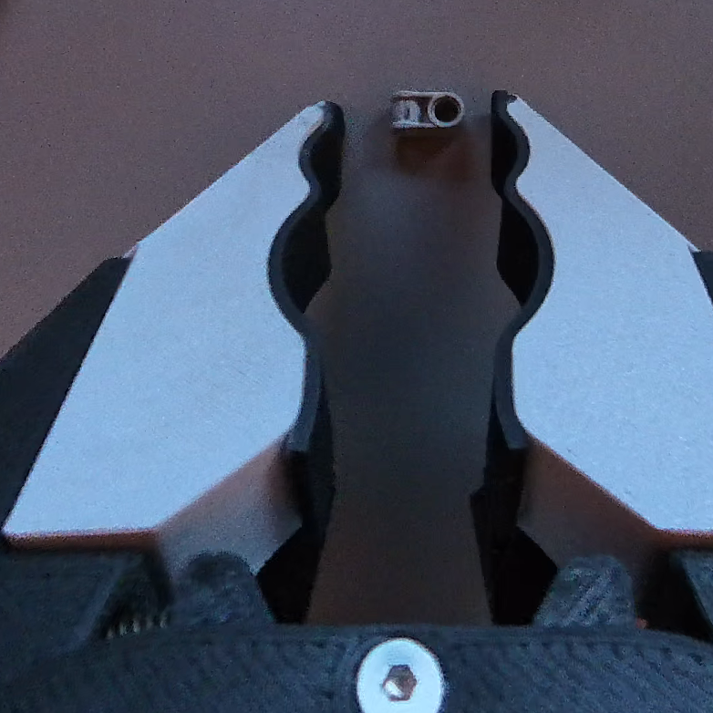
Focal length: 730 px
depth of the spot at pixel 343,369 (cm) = 15
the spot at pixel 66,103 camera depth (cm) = 16
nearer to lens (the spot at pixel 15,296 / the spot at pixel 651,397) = spot at pixel 651,397
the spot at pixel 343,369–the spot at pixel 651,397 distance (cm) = 8
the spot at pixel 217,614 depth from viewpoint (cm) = 7
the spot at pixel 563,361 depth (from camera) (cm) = 8
